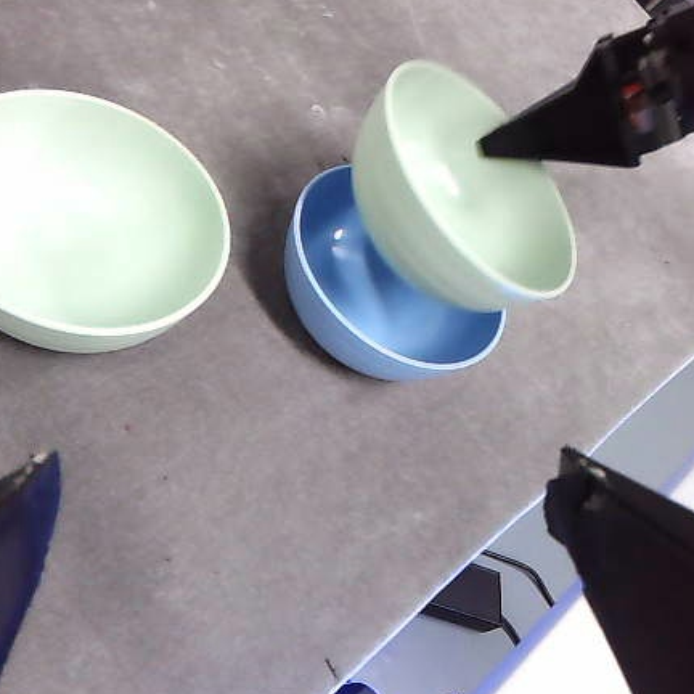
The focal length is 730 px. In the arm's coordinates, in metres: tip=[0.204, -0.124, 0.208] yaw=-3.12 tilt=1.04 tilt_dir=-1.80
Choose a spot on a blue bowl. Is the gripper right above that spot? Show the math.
Blue bowl: at (378, 323)
Where the gripper would land: (108, 685)
Gap right in the picture ≈ 0.127 m
Gap up in the picture ≈ 0.206 m
Picture right, in the arm's axes = (cos(yaw), sin(yaw)) = (cos(-3.12), sin(-3.12)) = (-1.000, -0.022)
Picture up, in the arm's axes = (-sin(yaw), cos(yaw)) = (0.022, -1.000)
Move = gap right × picture right + gap up × picture up = 0.127 × (-1.000, -0.022) + 0.206 × (0.022, -1.000) = (-0.122, -0.209) m
New position = tip + move = (0.204, -0.124) + (-0.122, -0.209) = (0.082, -0.333) m
Length of the move = √((-0.122)² + (-0.209)²) = 0.242 m
Lined up (within 0.02 m)? 0.242 ≥ 0.02, so no
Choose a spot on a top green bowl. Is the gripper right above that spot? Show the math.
Top green bowl: at (474, 227)
Where the gripper would land: (108, 685)
Gap right in the picture ≈ 0.168 m
Gap up in the picture ≈ 0.251 m
Picture right, in the arm's axes = (cos(yaw), sin(yaw)) = (cos(-3.12), sin(-3.12)) = (-1.000, -0.022)
Picture up, in the arm's axes = (-sin(yaw), cos(yaw)) = (0.022, -1.000)
Move = gap right × picture right + gap up × picture up = 0.168 × (-1.000, -0.022) + 0.251 × (0.022, -1.000) = (-0.162, -0.255) m
New position = tip + move = (0.204, -0.124) + (-0.162, -0.255) = (0.042, -0.379) m
Length of the move = √((-0.162)² + (-0.255)²) = 0.302 m
Lined up (within 0.02 m)? 0.302 ≥ 0.02, so no
